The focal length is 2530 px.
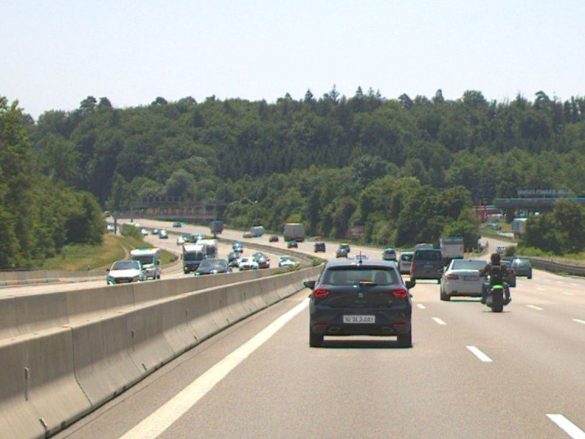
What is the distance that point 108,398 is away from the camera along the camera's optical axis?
24402 millimetres

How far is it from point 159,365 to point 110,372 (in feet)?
17.9

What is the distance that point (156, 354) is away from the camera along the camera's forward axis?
30807mm

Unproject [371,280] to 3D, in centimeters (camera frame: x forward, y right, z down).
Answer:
(3982, 124, 95)

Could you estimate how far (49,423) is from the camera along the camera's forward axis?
65.8 feet

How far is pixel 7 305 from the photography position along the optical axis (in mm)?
33021

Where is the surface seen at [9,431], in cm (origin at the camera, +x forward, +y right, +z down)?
(1804, -201, 150)

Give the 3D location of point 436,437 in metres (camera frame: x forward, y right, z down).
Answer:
(20.87, 1.19, 1.80)

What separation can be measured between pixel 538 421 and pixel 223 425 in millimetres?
2849

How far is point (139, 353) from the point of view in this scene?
1139 inches

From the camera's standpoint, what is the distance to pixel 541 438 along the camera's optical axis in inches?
819

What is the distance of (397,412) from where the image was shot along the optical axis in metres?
24.3

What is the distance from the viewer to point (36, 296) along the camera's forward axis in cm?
3577

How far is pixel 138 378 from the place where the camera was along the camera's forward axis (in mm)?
27538
